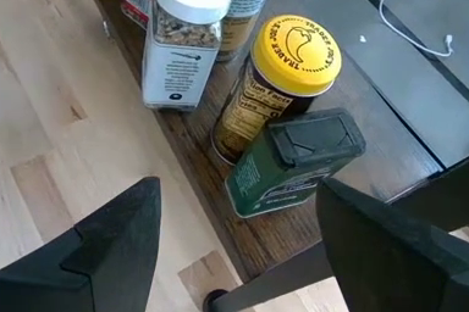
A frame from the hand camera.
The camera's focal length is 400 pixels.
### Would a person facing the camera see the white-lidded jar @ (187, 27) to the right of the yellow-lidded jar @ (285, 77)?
yes

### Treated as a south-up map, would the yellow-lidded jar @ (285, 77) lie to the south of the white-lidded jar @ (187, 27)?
no

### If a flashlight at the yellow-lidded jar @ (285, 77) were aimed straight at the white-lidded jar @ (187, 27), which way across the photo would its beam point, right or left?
left

